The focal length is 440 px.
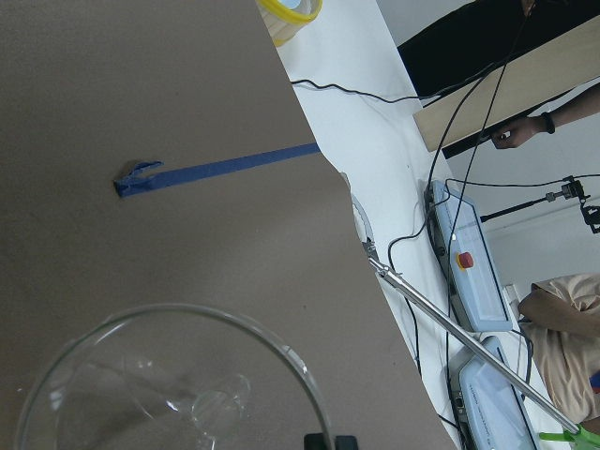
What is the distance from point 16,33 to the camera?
229mm

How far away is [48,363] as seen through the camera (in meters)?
0.189

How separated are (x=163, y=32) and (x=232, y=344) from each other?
22.4cm

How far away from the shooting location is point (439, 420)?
42.1 centimetres

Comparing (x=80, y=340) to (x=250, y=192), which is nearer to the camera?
(x=80, y=340)

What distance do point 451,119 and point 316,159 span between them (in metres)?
0.630

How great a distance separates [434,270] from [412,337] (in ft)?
0.553

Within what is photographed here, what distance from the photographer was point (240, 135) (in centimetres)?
34.1

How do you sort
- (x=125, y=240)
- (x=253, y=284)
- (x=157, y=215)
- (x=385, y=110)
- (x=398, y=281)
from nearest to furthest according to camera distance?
(x=125, y=240)
(x=157, y=215)
(x=253, y=284)
(x=398, y=281)
(x=385, y=110)

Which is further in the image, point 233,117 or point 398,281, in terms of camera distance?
point 398,281

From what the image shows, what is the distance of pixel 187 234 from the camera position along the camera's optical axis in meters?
0.269

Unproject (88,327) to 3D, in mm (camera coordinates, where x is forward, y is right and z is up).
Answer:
(206, -100, -47)

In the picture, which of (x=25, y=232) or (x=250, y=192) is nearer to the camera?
(x=25, y=232)

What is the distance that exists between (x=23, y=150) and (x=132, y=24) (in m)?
0.131

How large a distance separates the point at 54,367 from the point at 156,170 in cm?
12.5

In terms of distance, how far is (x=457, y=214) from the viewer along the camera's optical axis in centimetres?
93.1

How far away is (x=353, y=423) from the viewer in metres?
0.323

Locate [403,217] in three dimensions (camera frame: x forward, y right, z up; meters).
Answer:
(0.756, 0.179, 0.018)

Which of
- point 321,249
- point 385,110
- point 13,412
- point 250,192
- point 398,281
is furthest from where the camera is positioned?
point 385,110

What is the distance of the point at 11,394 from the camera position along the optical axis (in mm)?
174

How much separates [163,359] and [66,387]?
5.0 centimetres

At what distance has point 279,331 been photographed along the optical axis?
0.300 metres

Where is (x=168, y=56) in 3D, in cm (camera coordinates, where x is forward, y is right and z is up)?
(30.9, -9.4, 12.1)
